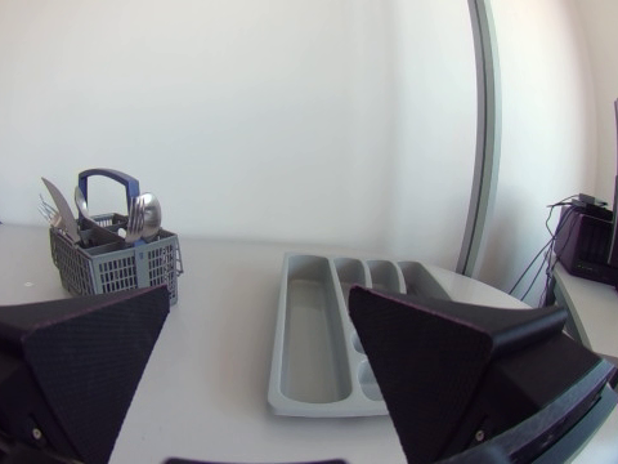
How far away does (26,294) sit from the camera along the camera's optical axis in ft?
1.076

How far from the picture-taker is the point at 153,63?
622mm

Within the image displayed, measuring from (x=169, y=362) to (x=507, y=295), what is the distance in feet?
2.235

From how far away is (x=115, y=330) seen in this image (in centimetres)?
6.1

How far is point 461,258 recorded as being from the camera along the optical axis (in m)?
0.704

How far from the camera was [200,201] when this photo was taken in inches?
29.82

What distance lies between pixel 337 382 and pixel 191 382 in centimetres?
16.7

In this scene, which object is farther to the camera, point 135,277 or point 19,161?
point 19,161

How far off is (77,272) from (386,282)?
0.525 meters

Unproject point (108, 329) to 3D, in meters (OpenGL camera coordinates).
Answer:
(-0.049, -0.025, -0.058)

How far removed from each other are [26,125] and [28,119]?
0.024 m

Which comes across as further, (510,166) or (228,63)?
(510,166)

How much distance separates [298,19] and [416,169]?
0.555 meters

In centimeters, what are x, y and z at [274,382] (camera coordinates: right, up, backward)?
(-2.9, -14.8, -26.1)

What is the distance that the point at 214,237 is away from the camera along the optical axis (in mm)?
791

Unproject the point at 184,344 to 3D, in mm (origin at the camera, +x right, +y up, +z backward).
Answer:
(-158, -152, -341)

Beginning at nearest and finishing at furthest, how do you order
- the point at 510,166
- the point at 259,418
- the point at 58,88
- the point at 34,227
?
the point at 259,418 < the point at 58,88 < the point at 34,227 < the point at 510,166

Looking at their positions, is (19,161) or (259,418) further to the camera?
(19,161)

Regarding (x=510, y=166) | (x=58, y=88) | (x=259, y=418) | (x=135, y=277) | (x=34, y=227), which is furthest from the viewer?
(x=510, y=166)

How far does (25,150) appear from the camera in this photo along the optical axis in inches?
23.24

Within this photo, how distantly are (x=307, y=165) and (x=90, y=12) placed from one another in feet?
2.798

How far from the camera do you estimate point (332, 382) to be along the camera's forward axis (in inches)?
12.38

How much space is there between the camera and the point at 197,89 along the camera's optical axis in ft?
2.197
